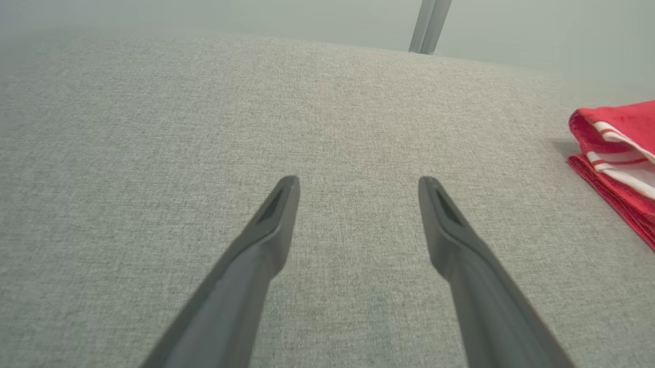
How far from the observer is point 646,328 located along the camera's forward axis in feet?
0.46

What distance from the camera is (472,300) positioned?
68 mm

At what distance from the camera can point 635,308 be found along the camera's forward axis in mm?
145

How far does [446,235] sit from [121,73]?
0.891ft

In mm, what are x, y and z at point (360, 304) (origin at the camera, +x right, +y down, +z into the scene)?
(15, 54, 136)

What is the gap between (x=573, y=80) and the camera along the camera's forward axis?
34.2 cm

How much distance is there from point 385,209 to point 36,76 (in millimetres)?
281

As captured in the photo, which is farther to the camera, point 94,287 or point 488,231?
point 488,231

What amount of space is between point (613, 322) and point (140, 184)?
10.11 inches

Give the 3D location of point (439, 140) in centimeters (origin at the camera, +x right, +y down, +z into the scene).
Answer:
(8.4, -3.3, 21.9)

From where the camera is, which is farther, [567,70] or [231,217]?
[567,70]

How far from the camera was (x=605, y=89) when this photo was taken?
336mm

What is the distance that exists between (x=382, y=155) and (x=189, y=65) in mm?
184

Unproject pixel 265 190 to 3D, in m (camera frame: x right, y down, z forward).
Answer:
(-0.034, 0.004, 0.172)

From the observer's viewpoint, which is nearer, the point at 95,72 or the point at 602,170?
the point at 602,170

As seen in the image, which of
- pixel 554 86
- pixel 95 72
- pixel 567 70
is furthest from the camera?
pixel 567 70

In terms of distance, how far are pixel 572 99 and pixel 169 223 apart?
1.286 feet

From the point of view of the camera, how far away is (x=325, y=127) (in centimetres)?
21.5

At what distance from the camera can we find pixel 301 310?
5.24 inches

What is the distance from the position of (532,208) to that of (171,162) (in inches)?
8.76

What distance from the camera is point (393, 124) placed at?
22.6cm

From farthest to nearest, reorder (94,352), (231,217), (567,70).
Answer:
(567,70) → (231,217) → (94,352)

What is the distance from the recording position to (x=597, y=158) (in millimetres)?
196
